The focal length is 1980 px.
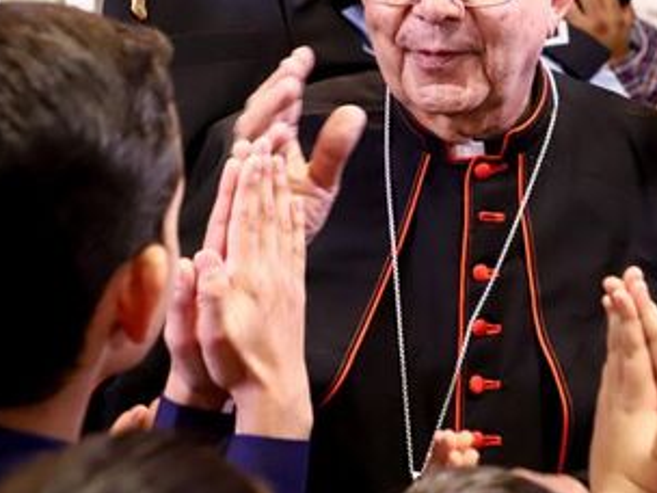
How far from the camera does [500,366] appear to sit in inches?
80.6

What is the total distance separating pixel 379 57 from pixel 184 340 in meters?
0.49

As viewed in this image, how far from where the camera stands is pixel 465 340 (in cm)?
206

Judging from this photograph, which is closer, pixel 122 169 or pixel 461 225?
pixel 122 169

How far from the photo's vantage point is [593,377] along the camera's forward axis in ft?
6.58

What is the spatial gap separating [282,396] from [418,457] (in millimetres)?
408

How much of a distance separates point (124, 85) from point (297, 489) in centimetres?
47

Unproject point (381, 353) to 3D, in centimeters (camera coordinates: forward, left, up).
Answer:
(204, -5, -11)

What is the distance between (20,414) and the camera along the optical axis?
1.27 meters

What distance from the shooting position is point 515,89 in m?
2.09

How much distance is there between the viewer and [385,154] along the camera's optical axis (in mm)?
2172

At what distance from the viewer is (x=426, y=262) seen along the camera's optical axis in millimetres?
2123

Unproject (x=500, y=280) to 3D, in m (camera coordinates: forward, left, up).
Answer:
(2.10, -0.18, -0.04)

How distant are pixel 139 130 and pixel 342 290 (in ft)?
2.78

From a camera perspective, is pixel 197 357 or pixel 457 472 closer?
pixel 457 472

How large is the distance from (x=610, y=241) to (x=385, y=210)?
0.24 metres

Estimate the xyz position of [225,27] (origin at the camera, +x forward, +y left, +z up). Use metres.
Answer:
(2.31, 0.12, 0.26)

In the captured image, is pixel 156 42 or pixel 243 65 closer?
pixel 156 42

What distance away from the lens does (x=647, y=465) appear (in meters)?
1.62

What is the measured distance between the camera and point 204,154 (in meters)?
2.18

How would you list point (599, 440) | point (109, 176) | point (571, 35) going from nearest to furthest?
point (109, 176) → point (599, 440) → point (571, 35)

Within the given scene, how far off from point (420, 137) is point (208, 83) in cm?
27

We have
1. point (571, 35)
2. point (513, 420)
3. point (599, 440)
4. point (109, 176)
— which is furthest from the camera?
point (571, 35)
